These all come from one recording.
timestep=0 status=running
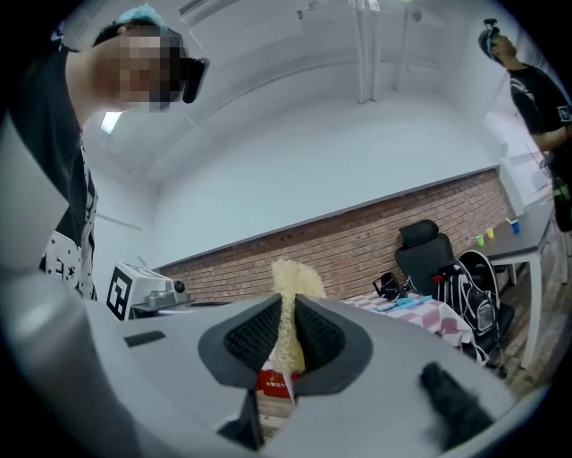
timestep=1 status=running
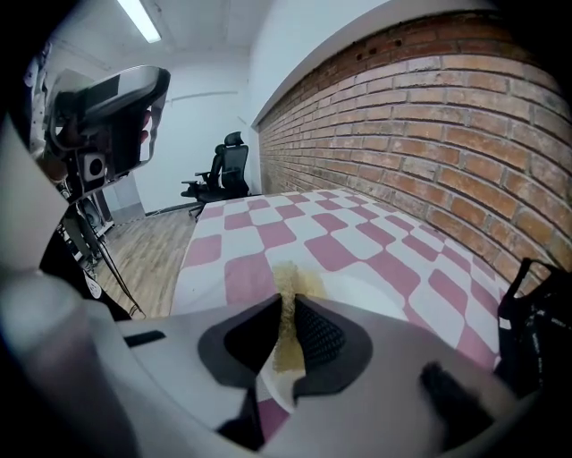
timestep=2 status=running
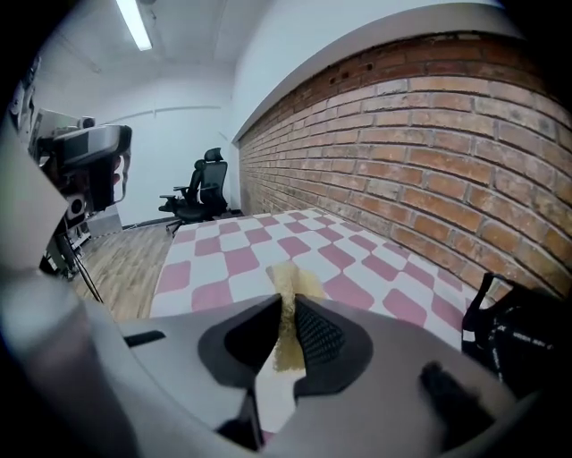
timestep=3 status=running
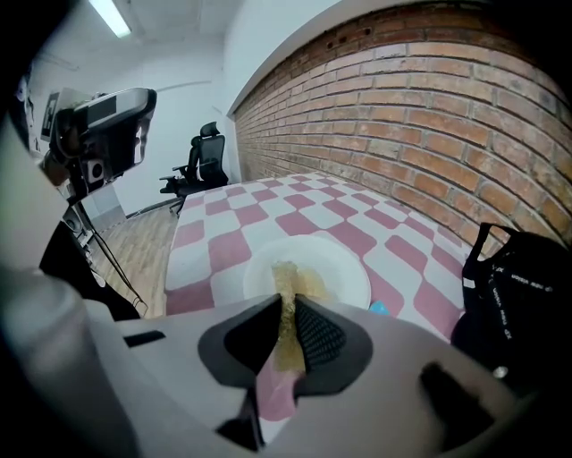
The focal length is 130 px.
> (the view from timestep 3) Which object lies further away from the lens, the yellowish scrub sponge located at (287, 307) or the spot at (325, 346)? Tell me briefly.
The yellowish scrub sponge located at (287, 307) is the more distant one.
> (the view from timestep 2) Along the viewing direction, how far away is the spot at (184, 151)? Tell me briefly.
About 6.2 feet.
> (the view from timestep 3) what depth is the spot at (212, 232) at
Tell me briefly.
Roughly 0.8 feet.
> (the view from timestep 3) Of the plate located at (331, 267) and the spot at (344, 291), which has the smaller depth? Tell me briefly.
The spot at (344, 291) is nearer.
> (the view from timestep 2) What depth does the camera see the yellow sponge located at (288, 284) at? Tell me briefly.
0.4 feet, roughly.
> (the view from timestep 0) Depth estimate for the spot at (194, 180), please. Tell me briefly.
The spot at (194, 180) sits about 5.8 feet away.
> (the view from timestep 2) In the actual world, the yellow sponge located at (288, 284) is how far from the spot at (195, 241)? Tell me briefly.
Close to 1.1 feet.
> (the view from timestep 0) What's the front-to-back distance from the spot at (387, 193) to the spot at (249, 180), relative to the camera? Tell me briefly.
1.5 feet more distance.
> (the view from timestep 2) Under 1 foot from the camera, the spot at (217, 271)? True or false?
true
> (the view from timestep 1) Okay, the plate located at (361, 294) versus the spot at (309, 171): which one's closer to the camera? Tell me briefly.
The plate located at (361, 294) is in front.
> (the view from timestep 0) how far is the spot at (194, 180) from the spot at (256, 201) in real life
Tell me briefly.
Around 4.3 feet.
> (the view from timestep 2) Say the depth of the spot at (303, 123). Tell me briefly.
Roughly 2.1 feet.
